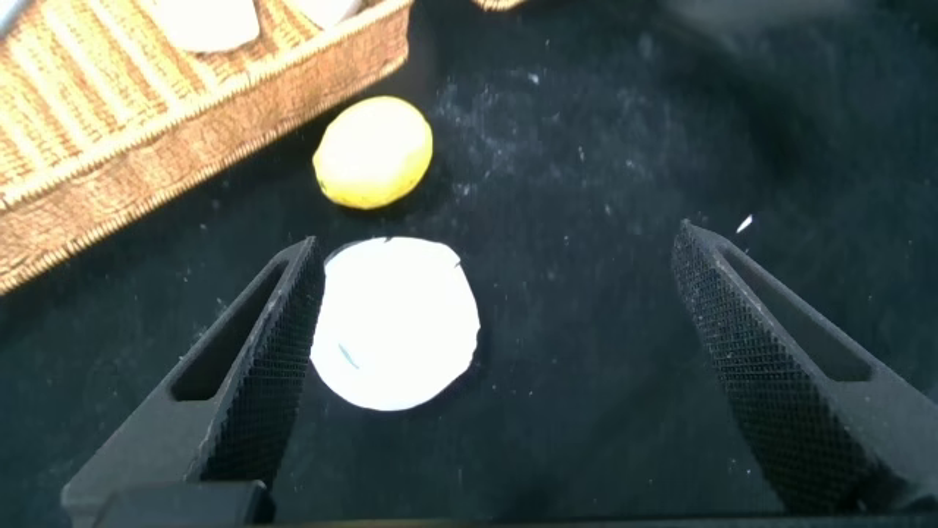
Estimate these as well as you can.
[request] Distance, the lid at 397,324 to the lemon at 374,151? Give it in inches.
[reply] 4.2
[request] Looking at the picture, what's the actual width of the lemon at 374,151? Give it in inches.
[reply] 3.1
